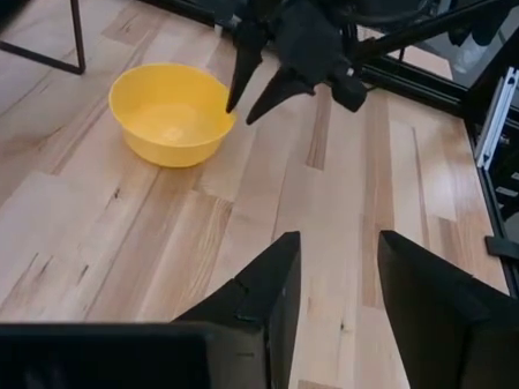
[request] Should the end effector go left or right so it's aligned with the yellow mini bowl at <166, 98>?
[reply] left
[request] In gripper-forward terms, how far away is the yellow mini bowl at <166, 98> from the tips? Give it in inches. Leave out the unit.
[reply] 12.2
